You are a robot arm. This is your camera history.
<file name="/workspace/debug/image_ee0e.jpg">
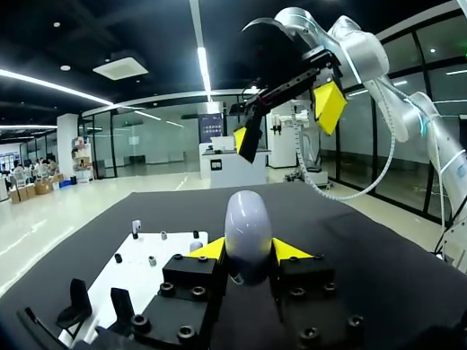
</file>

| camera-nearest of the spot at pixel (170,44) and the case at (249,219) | the case at (249,219) |
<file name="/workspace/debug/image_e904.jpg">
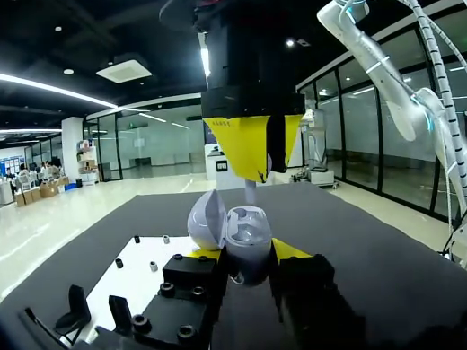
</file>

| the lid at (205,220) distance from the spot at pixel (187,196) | 54cm |
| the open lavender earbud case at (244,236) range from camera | 10cm |
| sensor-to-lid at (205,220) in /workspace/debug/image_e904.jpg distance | 10cm |
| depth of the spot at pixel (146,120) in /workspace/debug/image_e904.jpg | 490cm |
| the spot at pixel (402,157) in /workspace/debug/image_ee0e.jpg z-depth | 169cm |
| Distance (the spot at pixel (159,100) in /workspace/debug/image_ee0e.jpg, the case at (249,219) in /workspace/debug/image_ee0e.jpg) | 553cm |
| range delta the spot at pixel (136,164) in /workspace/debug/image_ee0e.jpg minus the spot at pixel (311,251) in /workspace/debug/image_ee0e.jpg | 466cm |
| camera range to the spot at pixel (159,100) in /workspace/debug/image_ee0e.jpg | 475cm |
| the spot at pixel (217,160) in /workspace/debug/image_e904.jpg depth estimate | 248cm |
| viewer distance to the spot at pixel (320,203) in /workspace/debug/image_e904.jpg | 45cm |
